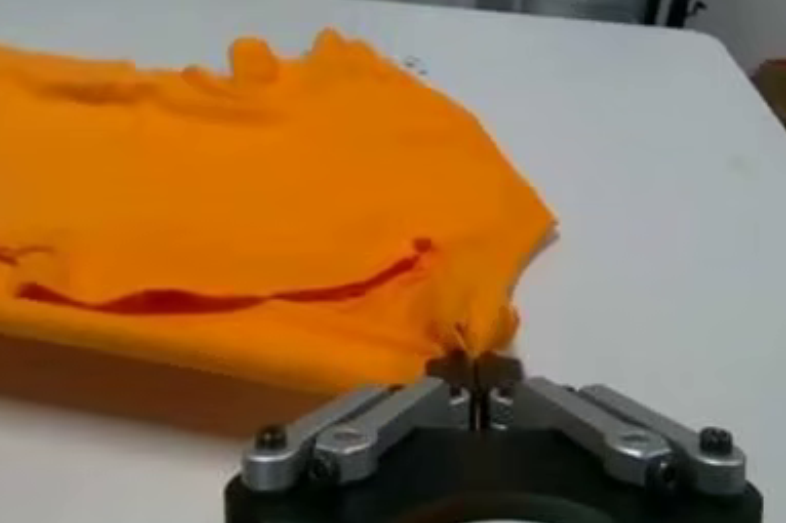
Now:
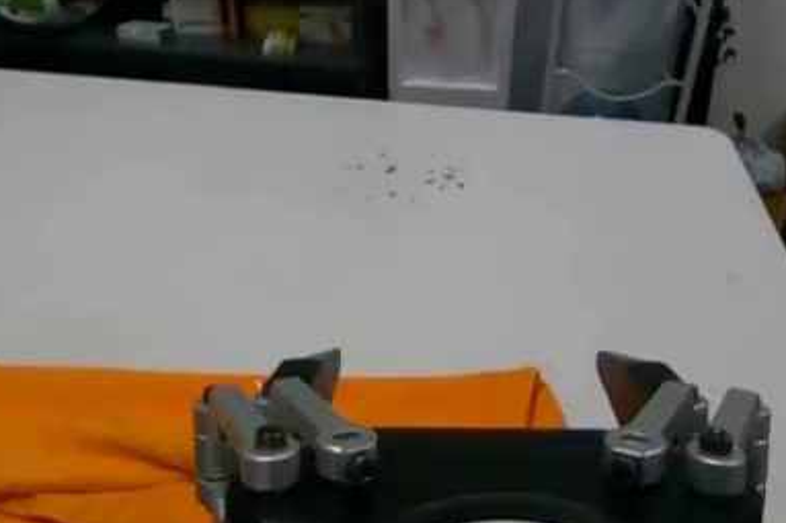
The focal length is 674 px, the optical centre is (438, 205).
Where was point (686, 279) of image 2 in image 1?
[686, 165]
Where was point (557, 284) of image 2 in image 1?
[539, 167]
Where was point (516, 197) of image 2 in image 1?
[488, 86]
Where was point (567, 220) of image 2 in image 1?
[547, 108]
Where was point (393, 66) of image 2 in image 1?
hidden
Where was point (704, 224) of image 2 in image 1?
[701, 116]
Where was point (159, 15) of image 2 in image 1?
out of view
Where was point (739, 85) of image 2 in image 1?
hidden
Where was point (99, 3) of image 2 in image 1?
out of view
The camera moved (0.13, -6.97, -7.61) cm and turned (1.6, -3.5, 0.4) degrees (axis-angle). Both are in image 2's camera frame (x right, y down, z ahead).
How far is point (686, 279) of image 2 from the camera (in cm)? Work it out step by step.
Same point in image 1: (686, 165)
Lens distortion: small
With the camera's turn undone = (686, 165) rotated by (-1.6, 3.5, -0.4) degrees = (733, 181)
Shift in y = 181 - 279 = -98 px
Pixels from centre = 181 - 205 = -24 px
Depth = (focal length · move down - pixels from centre · move ahead) / shift = (674 · (-6.97) - (-24) · (-7.61)) / (-98) = (-4697.78 - 182.64) / (-98) = -4880.42 / (-98) = 49.8 cm
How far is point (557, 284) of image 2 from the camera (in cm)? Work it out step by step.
Same point in image 1: (539, 167)
Lens distortion: small
With the camera's turn undone = (539, 167) rotated by (-1.6, 3.5, -0.4) degrees = (581, 185)
Shift in y = 185 - 284 = -99 px
Pixels from centre = 185 - 205 = -20 px
Depth = (focal length · move down - pixels from centre · move ahead) / shift = (674 · (-6.97) - (-20) · (-7.61)) / (-99) = (-4697.78 - 152.2) / (-99) = -4849.98 / (-99) = 49.0 cm
